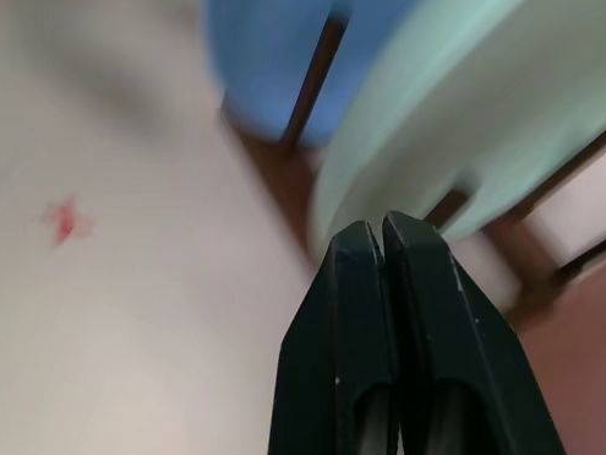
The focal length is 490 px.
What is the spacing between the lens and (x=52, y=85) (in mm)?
232

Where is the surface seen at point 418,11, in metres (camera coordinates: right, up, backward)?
(0.021, 0.040, -0.086)

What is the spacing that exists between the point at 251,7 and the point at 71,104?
0.116 metres

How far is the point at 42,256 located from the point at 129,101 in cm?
8.9

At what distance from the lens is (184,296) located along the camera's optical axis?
20.3 centimetres

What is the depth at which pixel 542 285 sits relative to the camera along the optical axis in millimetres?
233

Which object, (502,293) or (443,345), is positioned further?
(502,293)

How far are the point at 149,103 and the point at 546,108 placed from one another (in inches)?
7.22

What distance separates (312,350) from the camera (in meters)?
0.065

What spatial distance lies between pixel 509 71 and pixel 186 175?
153mm

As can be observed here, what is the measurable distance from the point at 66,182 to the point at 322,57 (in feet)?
0.407

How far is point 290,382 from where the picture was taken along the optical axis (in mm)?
62

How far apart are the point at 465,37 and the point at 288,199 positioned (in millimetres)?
145

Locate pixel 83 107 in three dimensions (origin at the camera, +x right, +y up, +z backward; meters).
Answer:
(-0.103, 0.057, -0.232)

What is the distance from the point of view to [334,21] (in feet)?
0.522

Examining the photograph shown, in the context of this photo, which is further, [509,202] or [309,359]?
[509,202]

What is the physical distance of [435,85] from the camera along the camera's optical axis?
0.084 m

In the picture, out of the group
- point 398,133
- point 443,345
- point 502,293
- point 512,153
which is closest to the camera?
point 443,345

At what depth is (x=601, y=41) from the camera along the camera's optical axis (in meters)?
0.153

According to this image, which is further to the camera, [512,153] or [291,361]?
[512,153]

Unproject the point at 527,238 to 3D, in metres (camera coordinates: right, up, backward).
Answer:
(0.117, -0.006, -0.247)

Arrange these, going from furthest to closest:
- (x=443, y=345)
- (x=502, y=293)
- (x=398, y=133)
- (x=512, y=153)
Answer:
(x=502, y=293)
(x=512, y=153)
(x=398, y=133)
(x=443, y=345)

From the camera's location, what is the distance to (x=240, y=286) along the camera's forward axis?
212 millimetres
